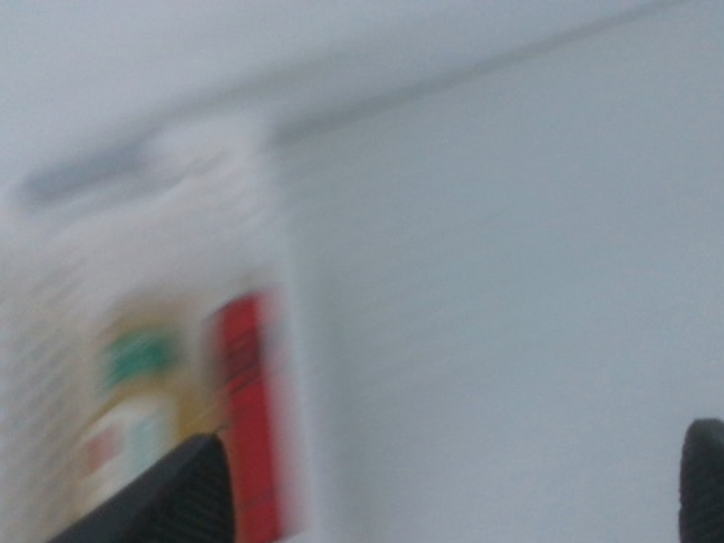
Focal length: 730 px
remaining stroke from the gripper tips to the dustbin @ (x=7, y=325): 0.28 metres
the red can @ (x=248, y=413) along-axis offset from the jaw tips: 0.26 metres
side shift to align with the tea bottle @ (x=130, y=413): 0.18 metres left
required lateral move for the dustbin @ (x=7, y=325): Left
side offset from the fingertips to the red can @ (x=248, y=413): 0.11 metres left
